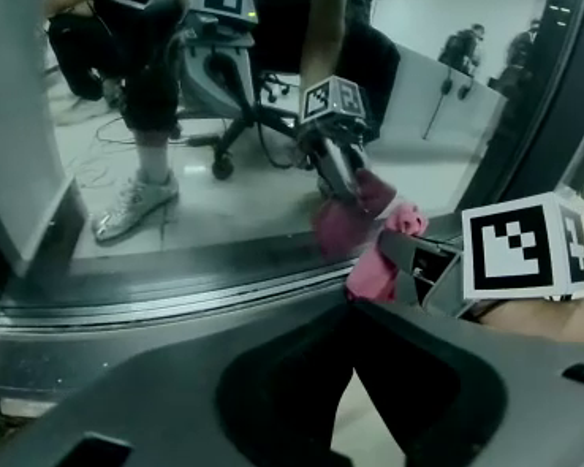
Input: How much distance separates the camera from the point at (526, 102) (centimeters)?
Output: The depth at the point at (526, 102) is 29.1 centimeters.
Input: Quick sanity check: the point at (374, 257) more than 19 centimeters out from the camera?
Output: yep
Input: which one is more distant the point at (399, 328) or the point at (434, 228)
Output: In terms of distance to the camera, between the point at (399, 328) and the point at (434, 228) the larger belongs to the point at (434, 228).
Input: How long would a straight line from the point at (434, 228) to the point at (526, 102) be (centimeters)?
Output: A straight line from the point at (434, 228) to the point at (526, 102) would be 35.7 centimeters long.
